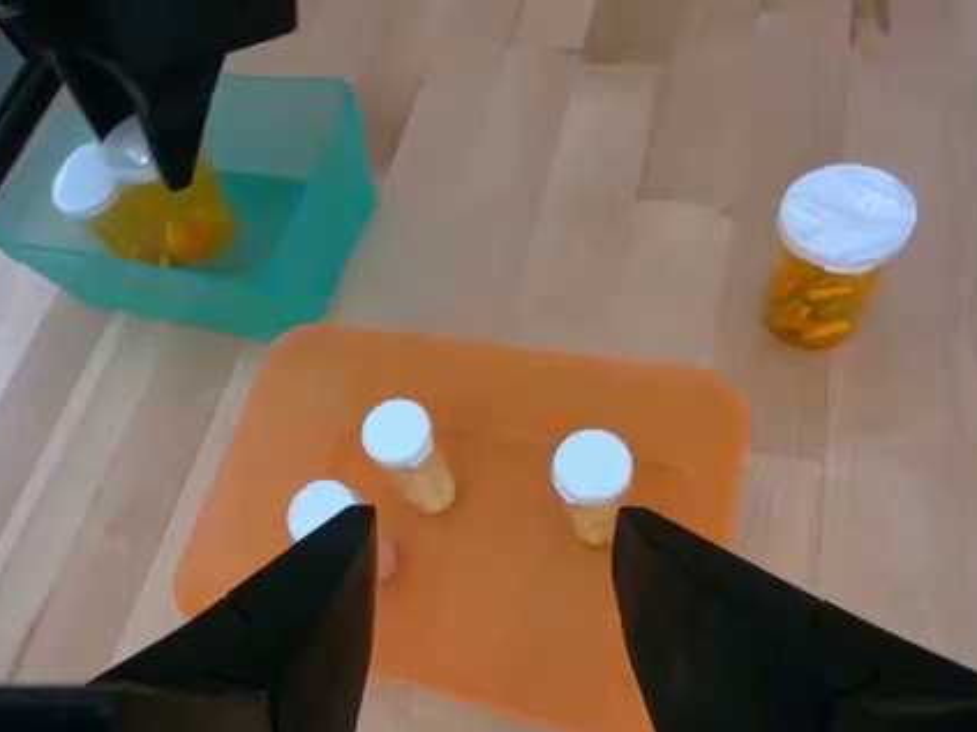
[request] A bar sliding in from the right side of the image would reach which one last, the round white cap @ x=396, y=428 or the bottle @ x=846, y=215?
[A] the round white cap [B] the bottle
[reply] A
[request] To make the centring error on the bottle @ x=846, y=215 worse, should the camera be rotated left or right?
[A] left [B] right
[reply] A
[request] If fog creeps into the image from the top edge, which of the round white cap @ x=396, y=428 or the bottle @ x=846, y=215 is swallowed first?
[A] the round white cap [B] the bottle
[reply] B
